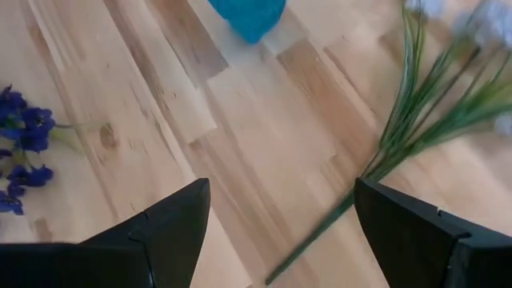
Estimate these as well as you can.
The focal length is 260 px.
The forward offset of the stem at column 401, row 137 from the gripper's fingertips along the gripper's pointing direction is 126 millimetres.
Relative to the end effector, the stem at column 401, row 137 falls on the right.
